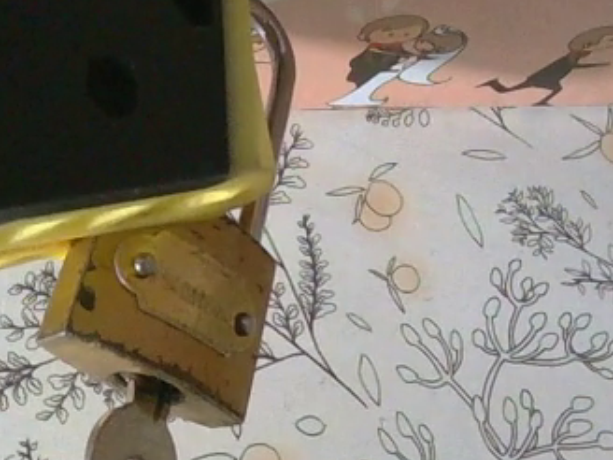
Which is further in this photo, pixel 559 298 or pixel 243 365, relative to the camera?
pixel 559 298

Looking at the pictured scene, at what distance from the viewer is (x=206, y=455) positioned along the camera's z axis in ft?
0.50

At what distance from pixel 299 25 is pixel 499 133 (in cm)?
7.1

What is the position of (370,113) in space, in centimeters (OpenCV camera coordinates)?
(1.6, -3.0, 19.0)

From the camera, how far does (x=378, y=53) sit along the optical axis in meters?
0.16

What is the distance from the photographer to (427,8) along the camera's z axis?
5.92 inches

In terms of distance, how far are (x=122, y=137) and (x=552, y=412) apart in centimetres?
14.2

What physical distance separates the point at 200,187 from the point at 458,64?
0.12 meters

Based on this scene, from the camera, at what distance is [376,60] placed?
16.7cm

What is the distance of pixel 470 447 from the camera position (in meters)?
0.17

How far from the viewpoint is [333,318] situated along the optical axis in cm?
17.0

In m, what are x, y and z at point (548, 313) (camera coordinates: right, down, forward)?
(0.057, 0.020, 0.182)

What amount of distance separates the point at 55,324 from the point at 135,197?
27 mm

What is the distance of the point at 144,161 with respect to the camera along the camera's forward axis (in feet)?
0.20

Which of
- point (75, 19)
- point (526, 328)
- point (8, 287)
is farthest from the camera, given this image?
point (526, 328)

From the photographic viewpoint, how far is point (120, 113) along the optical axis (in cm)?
6.1

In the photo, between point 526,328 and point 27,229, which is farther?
point 526,328

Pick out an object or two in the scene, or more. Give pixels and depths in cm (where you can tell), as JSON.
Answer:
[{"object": "floral table", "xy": [576, 365], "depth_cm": 17.9}, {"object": "silver key", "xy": [133, 459], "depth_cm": 8.6}, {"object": "padlock", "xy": [165, 318], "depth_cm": 8.9}, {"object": "thin silver shackle", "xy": [281, 85]}]
